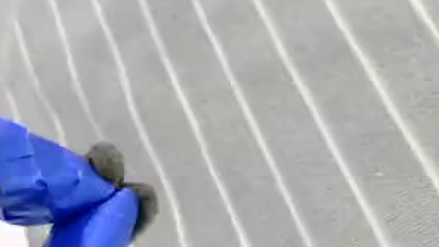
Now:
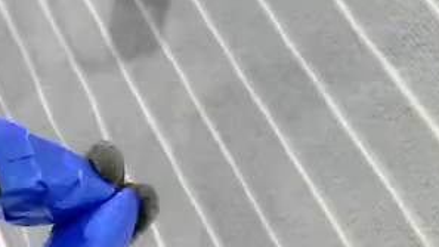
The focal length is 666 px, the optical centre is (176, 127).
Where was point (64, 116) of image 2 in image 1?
[93, 86]
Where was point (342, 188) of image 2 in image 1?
[384, 182]
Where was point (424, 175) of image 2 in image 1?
out of view
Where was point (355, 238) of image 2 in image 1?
[394, 239]
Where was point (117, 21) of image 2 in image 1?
out of view
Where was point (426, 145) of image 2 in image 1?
out of view
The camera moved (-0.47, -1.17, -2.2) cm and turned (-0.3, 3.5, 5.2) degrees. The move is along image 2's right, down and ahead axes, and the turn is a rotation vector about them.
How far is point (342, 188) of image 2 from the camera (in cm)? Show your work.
Match in image 1: (384, 182)
Lens distortion: small
With the camera's turn undone = (384, 182) rotated by (0.3, -3.5, -5.2) degrees = (344, 161)
Shift in y = 161 - 188 = -27 px
Pixels from centre = 161 - 127 = 34 px
Depth = (focal length * move down - pixels from centre * move ahead) / shift = (666 * (-1.17) - 34 * (-2.2)) / (-27) = (-779.22 - (-74.8)) / (-27) = -704.42 / (-27) = 26.1 cm
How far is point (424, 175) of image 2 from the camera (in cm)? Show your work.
Match in image 1: out of view, so can't triangulate
Depth by eye: about 24.7 cm
